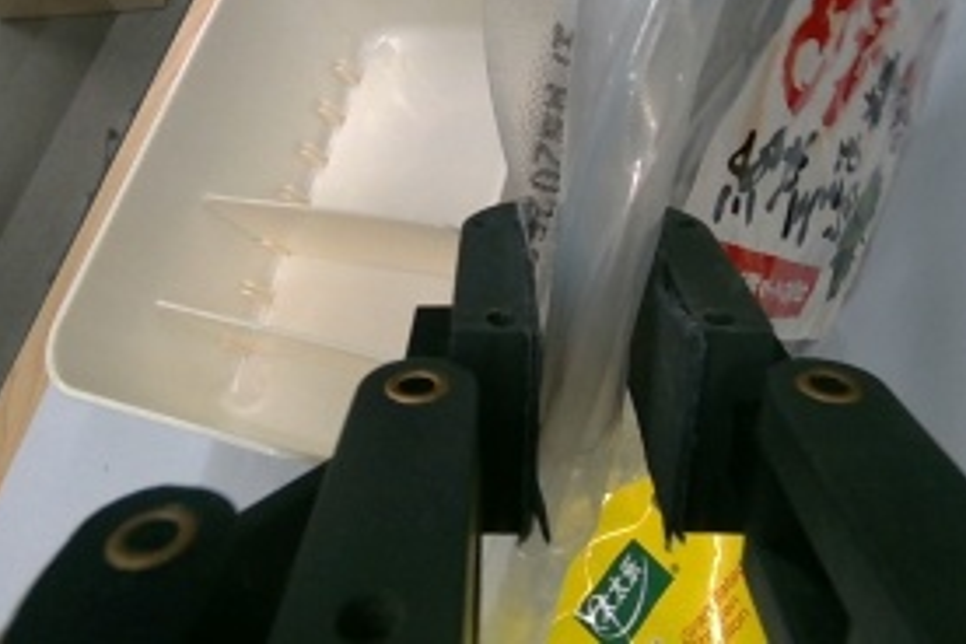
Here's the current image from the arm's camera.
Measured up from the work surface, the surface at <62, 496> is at 0.0 centimetres.
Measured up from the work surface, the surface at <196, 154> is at 7.1 centimetres.
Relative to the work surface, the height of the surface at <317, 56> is 3.1 centimetres.
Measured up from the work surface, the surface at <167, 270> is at 6.1 centimetres.
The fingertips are 18.1 centimetres off the work surface.
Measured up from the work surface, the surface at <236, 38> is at 7.6 centimetres.
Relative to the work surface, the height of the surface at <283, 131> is 3.4 centimetres.
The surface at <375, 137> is 0.0 centimetres above the work surface.
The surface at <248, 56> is 6.7 centimetres above the work surface.
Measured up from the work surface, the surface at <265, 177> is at 3.2 centimetres.
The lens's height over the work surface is 28.1 centimetres.
